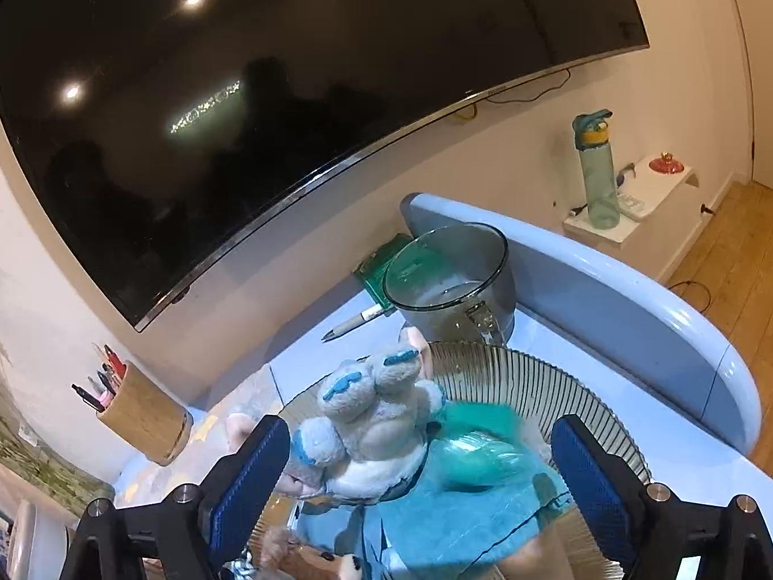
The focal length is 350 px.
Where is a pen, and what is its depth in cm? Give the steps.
Position in the image: (357, 323)
Edge pixels: (322, 336), (383, 308)
Size in pixels = √((383 - 322)² + (336 - 308)²) = 67 px
Physical size ≈ 8.1 cm
Depth = focal length × physical size / size in pixels = 350 × 8.1 / 67 = 42.3 cm
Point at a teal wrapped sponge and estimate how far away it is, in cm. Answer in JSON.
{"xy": [477, 454], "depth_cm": 16.5}
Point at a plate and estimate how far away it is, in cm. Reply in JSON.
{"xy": [574, 391], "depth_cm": 17.3}
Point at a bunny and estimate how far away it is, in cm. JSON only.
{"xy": [369, 431], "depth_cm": 16.9}
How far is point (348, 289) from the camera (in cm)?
46.9
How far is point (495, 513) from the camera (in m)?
0.143
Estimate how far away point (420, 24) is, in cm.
28.0
